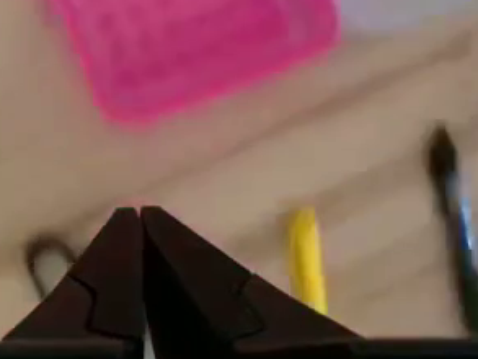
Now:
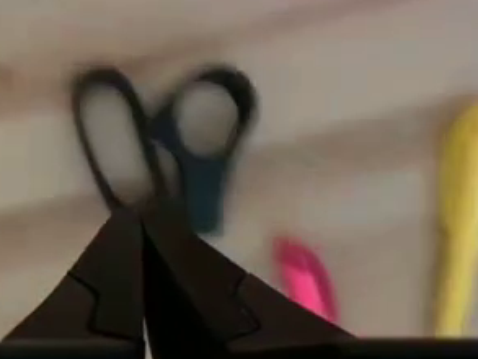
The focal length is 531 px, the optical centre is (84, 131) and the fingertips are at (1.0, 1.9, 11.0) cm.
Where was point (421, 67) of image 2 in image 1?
[257, 194]
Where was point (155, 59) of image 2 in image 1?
[79, 223]
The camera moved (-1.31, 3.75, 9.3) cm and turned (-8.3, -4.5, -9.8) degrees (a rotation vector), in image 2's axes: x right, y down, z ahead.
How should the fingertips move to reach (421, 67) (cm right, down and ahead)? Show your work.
In image 1: (257, 194)
Lens distortion: small
With the camera's turn undone = (257, 194) rotated by (8.3, 4.5, 9.8) degrees = (295, 150)
Disparity in x = 295 − 421 = -126 px
Pixels from centre = 295 − 84 = 211 px
Depth = (focal length × move right − pixels from centre × move ahead) ÷ disparity = (531 × (-1.31) − 211 × 9.3) ÷ (-126) = (-695.61 − 1962.3) ÷ (-126) = -2657.91 ÷ (-126) = 21.1 cm
Right of the camera ≈ 13.6 cm
Down from the camera ≈ -2.6 cm
From the fingertips = (right, down, depth) − fingertips = (13.6, -2.6, 21.1) − (1.0, 1.9, 11.0) = (12.6, -4.5, 10.1) cm
If I closed now, would that point be between the fingertips? no
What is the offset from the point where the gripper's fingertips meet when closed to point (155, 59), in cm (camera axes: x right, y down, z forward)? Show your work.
In image 1: (79, 223)
Lens distortion: small
With the camera's turn undone = (79, 223) rotated by (8.3, 4.5, 9.8) degrees = (112, 147)
Disparity in y = 147 − 59 = 88 px
Pixels from centre = 147 − 131 = 16 px
Depth = (focal length × move down − pixels from centre × move ahead) ÷ disparity = (531 × 3.75 − 16 × 9.3) ÷ 88 = (1991.25 − 148.8) ÷ 88 = 1842.45 ÷ 88 = 20.9 cm
Right of the camera = (x − centre x) × depth ÷ focal length = (155 − 84) × 20.9 ÷ 531 = 2.8 cm
Down from the camera = (y − centre y) × depth ÷ focal length = (59 − 131) × 20.9 ÷ 531 = -2.8 cm
From the fingertips = (right, down, depth) − fingertips = (2.8, -2.8, 20.9) − (1.0, 1.9, 11.0) = (1.8, -4.7, 9.9) cm
If I closed now, would that point be between the fingertips? no
